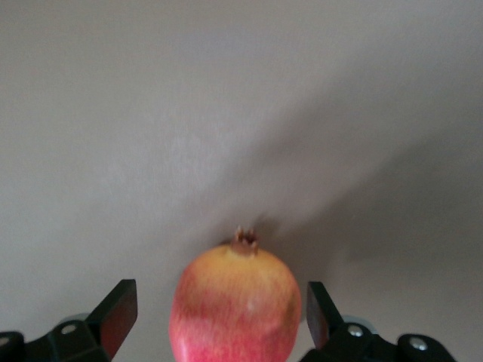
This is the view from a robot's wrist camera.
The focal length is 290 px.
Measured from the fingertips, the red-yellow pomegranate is 3 centimetres away.
